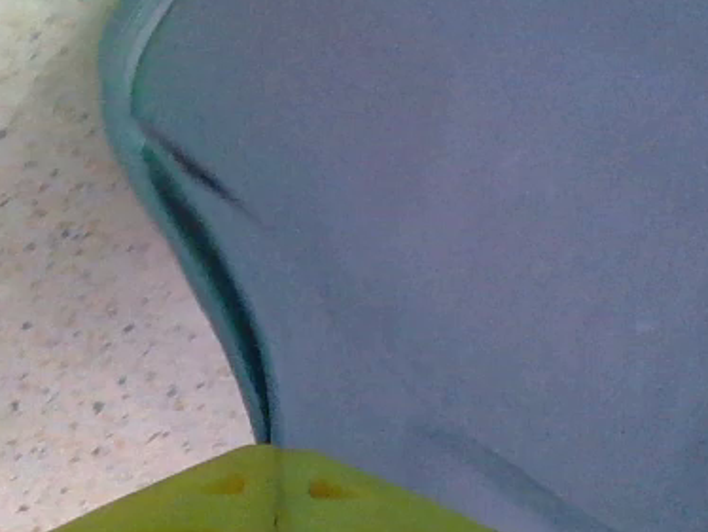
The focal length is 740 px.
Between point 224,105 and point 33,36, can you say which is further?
point 224,105

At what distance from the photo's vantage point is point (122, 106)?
0.761 ft

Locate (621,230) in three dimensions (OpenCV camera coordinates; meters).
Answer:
(0.131, -0.018, 0.382)

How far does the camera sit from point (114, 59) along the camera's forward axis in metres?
0.229

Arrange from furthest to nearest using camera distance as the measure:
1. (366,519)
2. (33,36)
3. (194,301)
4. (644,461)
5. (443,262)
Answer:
(644,461) → (443,262) → (194,301) → (33,36) → (366,519)

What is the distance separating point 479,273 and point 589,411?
0.108 meters

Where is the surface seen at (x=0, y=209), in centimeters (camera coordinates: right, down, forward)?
(-11.0, -1.7, 21.7)

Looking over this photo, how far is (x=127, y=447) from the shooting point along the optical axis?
255 mm

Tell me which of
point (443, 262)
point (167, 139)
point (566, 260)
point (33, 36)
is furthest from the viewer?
point (566, 260)

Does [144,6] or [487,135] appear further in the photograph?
[487,135]

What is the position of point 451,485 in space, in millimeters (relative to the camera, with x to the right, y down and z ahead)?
(40, 93, 326)

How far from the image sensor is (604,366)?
386 millimetres

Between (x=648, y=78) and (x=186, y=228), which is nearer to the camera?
(x=186, y=228)

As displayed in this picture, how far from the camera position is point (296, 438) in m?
0.273

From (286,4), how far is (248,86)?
0.033 m

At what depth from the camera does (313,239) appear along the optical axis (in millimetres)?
272

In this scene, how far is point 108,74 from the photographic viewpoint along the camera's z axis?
22.8 cm

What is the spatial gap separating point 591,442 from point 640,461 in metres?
0.047

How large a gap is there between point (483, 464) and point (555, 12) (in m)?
0.204

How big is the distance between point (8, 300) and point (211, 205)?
0.236ft

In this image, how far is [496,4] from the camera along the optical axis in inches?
12.34

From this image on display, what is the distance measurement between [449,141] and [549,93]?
64 millimetres

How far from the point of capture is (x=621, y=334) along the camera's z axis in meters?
0.391
